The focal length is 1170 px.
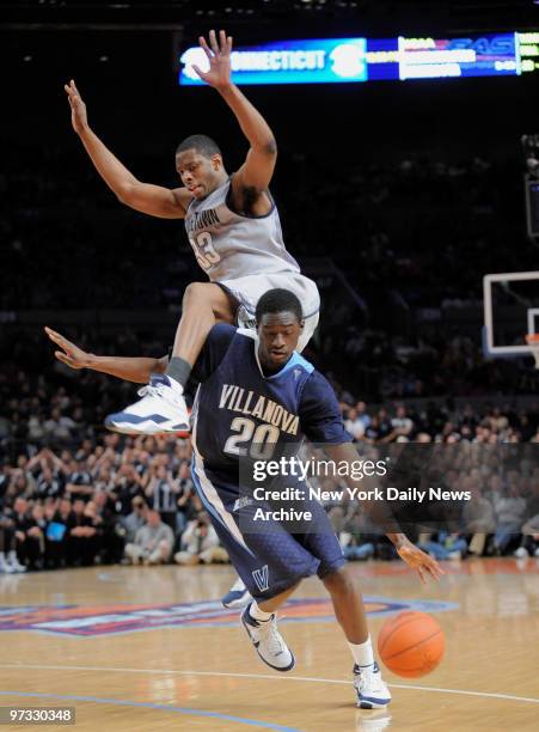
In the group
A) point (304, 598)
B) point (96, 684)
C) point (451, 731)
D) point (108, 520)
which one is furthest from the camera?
point (108, 520)

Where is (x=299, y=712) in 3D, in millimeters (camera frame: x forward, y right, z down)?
(6574, 168, 1949)

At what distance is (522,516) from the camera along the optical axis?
17453 millimetres

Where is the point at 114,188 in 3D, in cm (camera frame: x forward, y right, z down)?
(735, -98, -112)

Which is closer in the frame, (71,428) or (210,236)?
(210,236)

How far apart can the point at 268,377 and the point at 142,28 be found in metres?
15.2

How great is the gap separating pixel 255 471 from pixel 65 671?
8.79 ft

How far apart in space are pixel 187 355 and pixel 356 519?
11063 millimetres

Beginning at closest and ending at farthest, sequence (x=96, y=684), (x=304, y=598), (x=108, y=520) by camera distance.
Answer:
(x=96, y=684)
(x=304, y=598)
(x=108, y=520)

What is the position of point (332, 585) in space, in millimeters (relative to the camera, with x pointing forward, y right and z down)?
(6699, 364, 1259)

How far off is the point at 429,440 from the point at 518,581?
4.80m

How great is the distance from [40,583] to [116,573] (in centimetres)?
166

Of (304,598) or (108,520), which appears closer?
(304,598)

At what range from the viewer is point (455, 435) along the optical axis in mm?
18516

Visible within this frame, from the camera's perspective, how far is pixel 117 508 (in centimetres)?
1897

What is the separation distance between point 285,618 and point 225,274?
5.36m

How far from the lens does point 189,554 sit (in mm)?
18703

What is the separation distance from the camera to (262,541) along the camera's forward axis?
6574 millimetres

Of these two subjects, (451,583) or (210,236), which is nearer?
(210,236)

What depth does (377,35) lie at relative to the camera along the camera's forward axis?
758 inches

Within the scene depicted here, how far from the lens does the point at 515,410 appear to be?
74.2 ft

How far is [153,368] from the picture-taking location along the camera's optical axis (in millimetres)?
6758

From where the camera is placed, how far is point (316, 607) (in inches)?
488
